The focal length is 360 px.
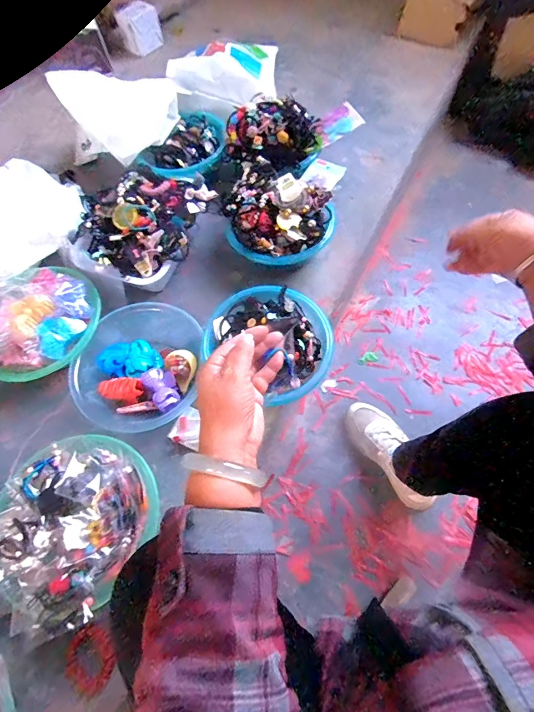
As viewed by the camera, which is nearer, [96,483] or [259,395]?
[259,395]

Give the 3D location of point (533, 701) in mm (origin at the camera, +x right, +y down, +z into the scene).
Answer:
(133, 173, 179)

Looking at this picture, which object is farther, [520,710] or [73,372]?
[73,372]

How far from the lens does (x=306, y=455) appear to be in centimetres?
79.5

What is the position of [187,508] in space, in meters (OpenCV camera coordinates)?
(-0.063, 0.120, 0.282)

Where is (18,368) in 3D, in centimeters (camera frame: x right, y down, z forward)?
(-44.2, 2.2, 63.4)

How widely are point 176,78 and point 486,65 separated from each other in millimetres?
880

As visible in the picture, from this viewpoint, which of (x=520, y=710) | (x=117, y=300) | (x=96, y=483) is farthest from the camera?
(x=117, y=300)

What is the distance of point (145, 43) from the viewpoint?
117.7 centimetres

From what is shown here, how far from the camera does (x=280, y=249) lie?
71.1 centimetres

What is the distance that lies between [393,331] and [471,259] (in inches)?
17.80

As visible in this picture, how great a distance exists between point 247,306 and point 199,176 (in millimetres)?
358

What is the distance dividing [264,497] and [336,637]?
38.2 centimetres

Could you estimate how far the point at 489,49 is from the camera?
1.039 m

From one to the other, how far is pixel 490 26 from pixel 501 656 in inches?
57.01

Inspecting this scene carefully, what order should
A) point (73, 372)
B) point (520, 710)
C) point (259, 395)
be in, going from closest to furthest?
1. point (520, 710)
2. point (259, 395)
3. point (73, 372)

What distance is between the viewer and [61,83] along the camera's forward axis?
756mm

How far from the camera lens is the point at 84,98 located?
782 mm

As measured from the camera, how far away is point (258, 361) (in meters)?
0.380

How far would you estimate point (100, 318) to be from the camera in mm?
680

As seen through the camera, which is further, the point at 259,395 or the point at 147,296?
the point at 147,296

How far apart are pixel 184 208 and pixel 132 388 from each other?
1.234ft

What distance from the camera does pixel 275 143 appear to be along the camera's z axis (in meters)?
0.774
